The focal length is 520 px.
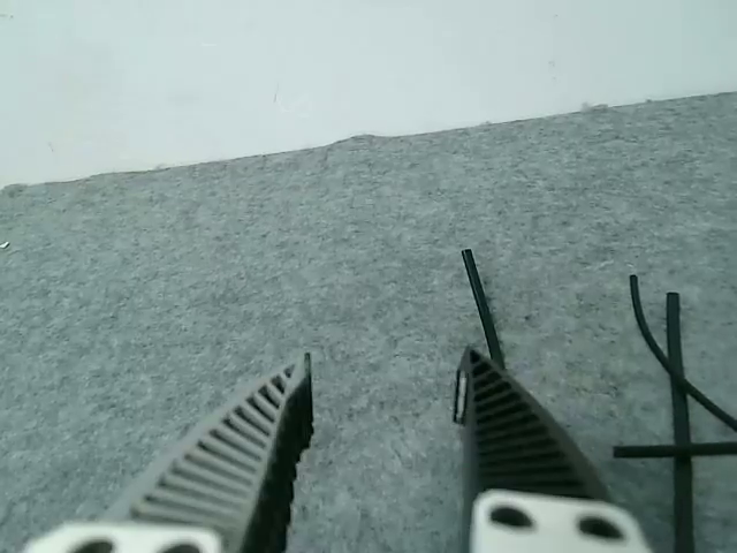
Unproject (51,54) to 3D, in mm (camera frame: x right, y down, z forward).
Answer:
(-267, -190, 439)

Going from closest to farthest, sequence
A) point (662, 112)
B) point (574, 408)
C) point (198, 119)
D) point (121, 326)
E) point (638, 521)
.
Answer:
1. point (638, 521)
2. point (574, 408)
3. point (121, 326)
4. point (662, 112)
5. point (198, 119)

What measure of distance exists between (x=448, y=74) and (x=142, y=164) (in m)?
0.299

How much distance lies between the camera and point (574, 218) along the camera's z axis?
324 millimetres

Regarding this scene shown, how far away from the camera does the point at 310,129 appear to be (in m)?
0.462

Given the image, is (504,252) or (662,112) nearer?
(504,252)

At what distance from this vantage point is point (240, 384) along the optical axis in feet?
0.898

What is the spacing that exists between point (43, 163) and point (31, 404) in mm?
315

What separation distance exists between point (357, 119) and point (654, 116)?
0.233m

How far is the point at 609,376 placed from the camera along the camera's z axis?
23.4cm

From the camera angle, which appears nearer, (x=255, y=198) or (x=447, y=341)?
(x=447, y=341)

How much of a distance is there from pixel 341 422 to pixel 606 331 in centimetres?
13.5

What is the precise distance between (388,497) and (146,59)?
0.400m

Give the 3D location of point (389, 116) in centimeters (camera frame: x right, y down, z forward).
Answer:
(2.0, -13.9, 44.6)

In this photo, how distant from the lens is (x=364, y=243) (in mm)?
344

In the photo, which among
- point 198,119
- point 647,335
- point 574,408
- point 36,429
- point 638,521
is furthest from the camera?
point 198,119

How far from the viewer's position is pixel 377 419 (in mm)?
240

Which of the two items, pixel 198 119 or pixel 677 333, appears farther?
pixel 198 119

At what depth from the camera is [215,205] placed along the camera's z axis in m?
0.423

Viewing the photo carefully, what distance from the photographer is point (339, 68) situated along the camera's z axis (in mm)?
423

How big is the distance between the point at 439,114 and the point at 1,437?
378mm

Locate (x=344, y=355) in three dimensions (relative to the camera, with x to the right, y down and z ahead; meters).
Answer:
(-0.011, 0.040, 0.274)

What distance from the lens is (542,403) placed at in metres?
0.228
